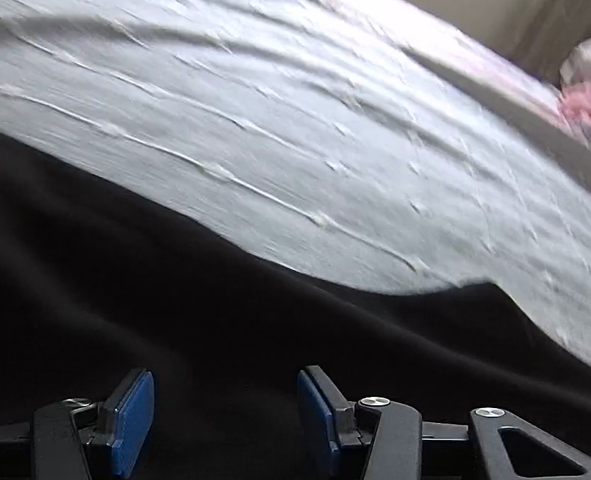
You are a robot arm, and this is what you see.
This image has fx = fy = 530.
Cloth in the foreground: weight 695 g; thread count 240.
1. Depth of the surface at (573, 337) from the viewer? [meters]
0.375 m
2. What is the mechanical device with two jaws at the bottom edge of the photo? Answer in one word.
Gripper
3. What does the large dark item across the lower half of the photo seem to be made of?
It seems to be made of soft fabric.
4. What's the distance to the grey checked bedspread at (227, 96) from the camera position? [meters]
0.394 m
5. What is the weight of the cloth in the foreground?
695 g
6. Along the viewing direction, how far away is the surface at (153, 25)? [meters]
0.424 m
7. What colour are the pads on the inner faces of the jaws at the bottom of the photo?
Blue
